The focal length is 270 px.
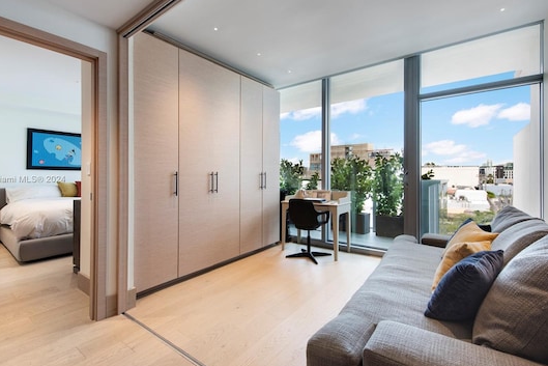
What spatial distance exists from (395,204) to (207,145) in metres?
2.64

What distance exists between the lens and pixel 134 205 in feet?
7.81

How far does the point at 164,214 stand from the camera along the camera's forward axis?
265 centimetres

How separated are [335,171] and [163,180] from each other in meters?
2.67

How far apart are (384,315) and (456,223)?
9.01 ft

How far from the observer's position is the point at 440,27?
2.80 m

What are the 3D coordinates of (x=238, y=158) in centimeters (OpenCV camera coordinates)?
(-48, -33, 357)

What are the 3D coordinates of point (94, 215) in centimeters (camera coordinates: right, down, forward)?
(-144, 26, 212)

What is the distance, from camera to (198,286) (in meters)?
2.77

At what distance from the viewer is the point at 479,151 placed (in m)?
3.26

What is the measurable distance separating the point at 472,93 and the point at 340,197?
6.60 ft

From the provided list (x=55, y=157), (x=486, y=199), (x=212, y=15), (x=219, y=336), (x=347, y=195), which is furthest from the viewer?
(x=55, y=157)

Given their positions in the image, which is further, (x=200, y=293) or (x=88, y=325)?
(x=200, y=293)

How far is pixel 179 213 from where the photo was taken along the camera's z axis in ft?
9.17

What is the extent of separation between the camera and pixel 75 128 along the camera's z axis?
215 inches

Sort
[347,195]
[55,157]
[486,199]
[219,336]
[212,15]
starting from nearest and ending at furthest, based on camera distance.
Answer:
[219,336] < [212,15] < [486,199] < [347,195] < [55,157]

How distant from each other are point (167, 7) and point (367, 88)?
2969 millimetres

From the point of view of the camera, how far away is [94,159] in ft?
6.91

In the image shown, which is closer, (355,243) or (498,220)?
(498,220)

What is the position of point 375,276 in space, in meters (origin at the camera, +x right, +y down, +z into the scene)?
(0.69, 0.63, 1.88)

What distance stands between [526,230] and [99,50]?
310 centimetres

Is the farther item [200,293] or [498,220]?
[200,293]

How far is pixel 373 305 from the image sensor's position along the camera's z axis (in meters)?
1.42
